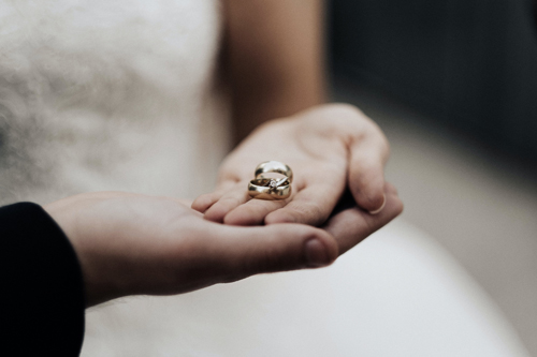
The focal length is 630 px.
Check whether the width of the pair of rings is under 1 centimeter. True or false? false
